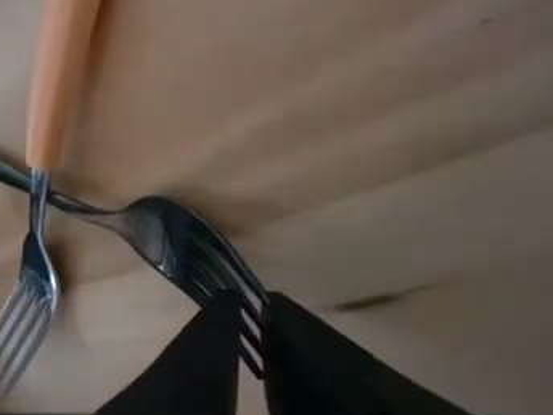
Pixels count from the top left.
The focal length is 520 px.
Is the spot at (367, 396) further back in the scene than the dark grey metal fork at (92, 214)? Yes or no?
no
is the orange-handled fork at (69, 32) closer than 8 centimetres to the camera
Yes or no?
no
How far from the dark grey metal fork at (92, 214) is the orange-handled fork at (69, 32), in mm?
49 millimetres
